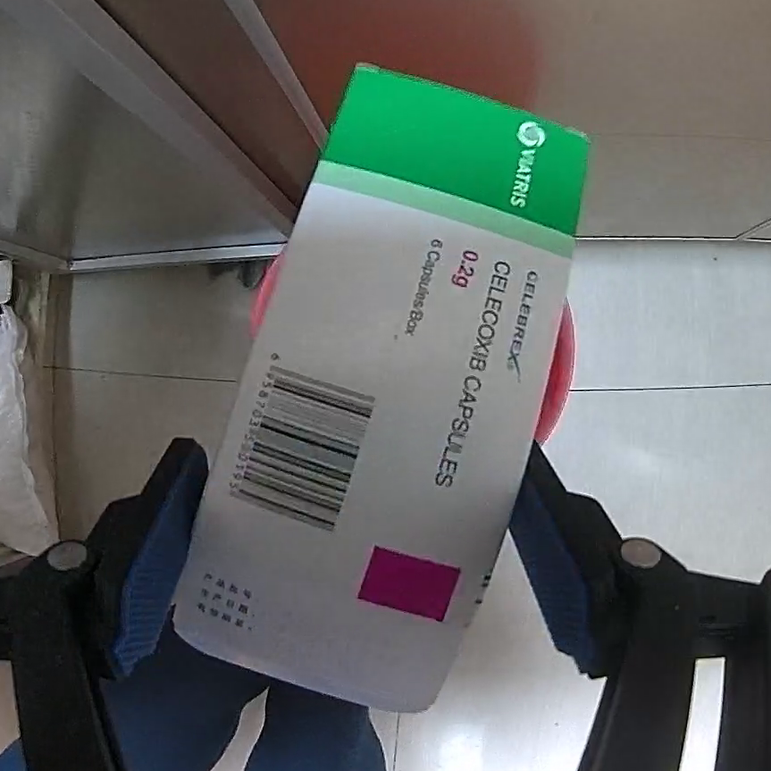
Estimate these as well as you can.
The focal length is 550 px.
Operator: need width of the medicine box
In cm, please. Round it. Tell me briefly.
Robot: Around 5 centimeters, I'd say.
Operator: The medicine box — depth, in cm? Round it. Tell me briefly.
Robot: About 9 centimeters from the camera.
